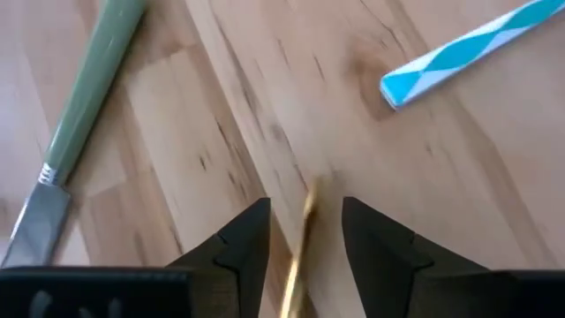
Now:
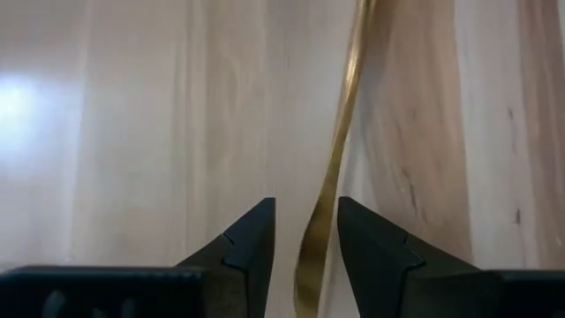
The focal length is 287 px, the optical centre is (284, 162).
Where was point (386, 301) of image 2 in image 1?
on the gripper
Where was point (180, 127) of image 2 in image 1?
out of view
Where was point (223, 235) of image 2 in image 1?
on the gripper
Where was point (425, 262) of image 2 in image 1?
on the gripper
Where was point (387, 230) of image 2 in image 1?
on the gripper
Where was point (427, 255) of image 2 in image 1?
on the gripper
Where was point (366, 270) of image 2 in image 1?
on the gripper
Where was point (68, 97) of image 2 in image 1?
out of view
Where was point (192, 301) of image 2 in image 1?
on the gripper
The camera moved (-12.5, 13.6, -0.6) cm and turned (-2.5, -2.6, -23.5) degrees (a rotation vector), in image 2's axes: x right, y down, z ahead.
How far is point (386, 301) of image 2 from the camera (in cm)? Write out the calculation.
Same point in image 1: it moves with the camera, so can't triangulate
Estimated depth ≈ 6.8 cm
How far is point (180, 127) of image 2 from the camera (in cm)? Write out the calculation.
Same point in image 1: out of view, so can't triangulate
Estimated depth ≈ 12.9 cm
